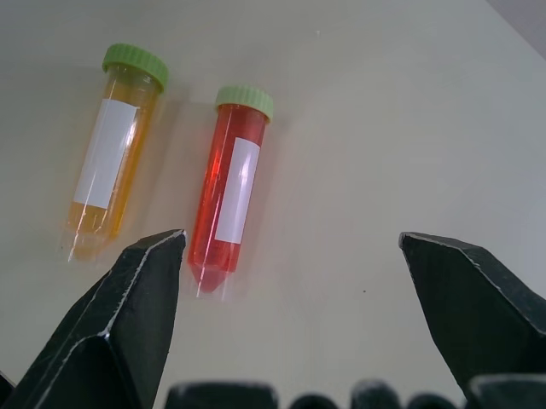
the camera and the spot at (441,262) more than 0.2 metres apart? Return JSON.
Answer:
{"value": false}
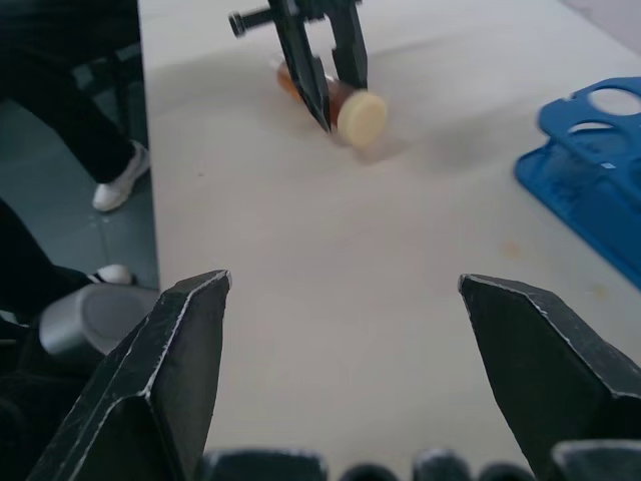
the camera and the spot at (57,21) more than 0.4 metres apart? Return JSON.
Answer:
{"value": true}
